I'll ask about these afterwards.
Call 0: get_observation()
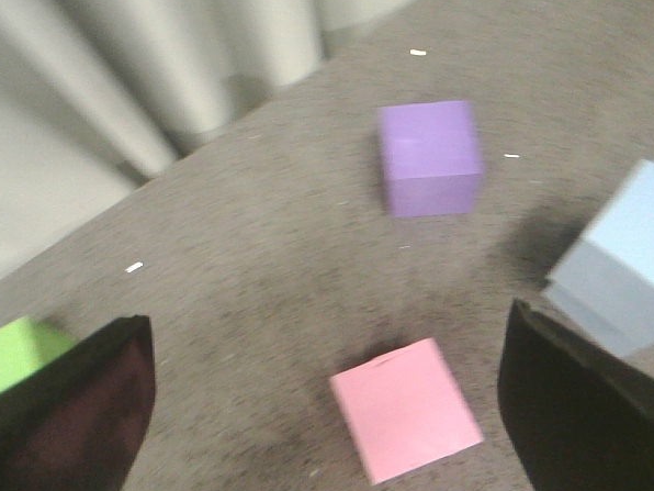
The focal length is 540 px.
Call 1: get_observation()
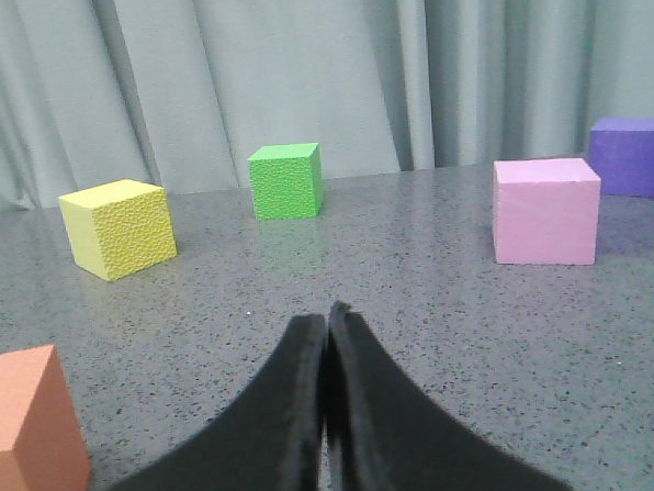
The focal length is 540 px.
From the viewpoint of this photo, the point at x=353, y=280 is 0.377m away.
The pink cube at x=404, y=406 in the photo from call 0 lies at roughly 0.296m from the camera.
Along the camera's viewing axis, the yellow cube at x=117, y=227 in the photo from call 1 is 0.410m out.
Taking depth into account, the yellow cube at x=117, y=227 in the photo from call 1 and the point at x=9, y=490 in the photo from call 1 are 0.272m apart.
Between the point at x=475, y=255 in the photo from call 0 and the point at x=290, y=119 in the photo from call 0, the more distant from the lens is the point at x=290, y=119 in the photo from call 0.
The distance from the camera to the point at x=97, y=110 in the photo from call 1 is 0.595m.
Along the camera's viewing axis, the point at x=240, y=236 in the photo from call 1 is 0.482m out.
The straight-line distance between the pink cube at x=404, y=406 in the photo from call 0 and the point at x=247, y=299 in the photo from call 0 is 0.146m.
